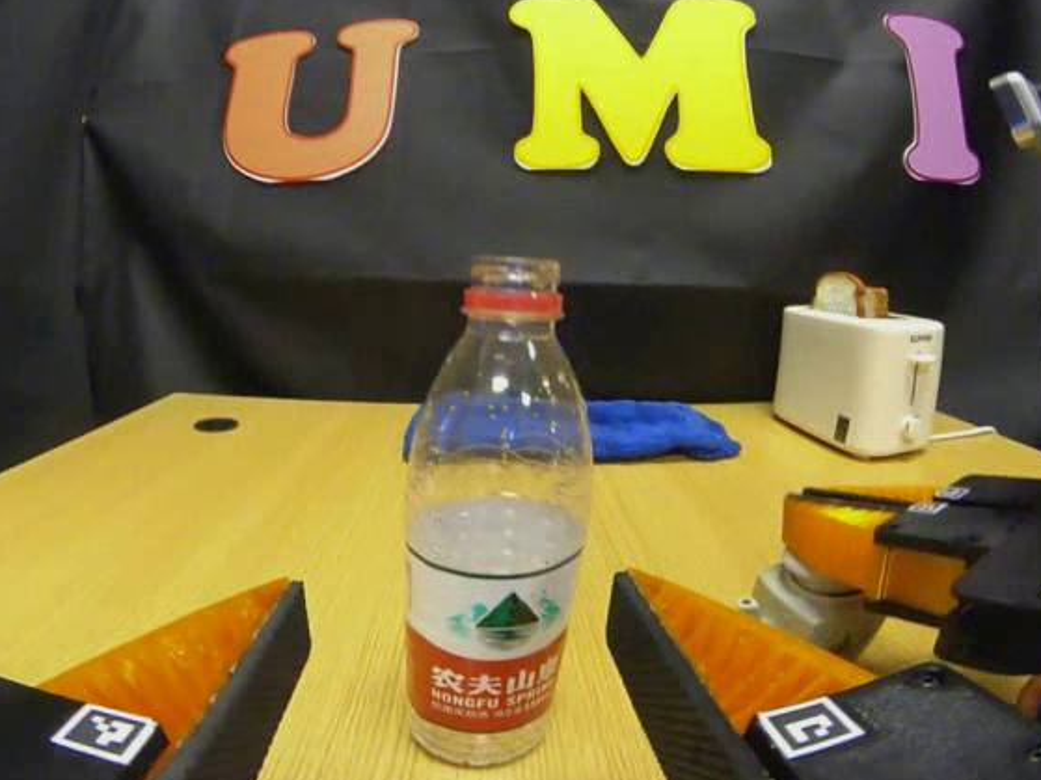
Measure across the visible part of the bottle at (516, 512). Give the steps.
Physical span ≈ 4.6 cm
Edge pixels: (407, 507), (588, 516)
Span in the image = √((588 − 407)² + (516 − 507)²) = 181 px
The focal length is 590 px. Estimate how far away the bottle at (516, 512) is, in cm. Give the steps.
Distance = focal length × physical span / span in the image = 590 × 4.6 / 181 = 15.0 cm
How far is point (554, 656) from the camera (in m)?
0.150
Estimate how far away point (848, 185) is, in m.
0.597
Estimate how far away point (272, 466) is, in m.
0.470
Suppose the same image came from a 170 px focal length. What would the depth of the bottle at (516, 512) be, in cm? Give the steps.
Distance = focal length × physical span / span in the image = 170 × 4.6 / 181 = 4.3 cm
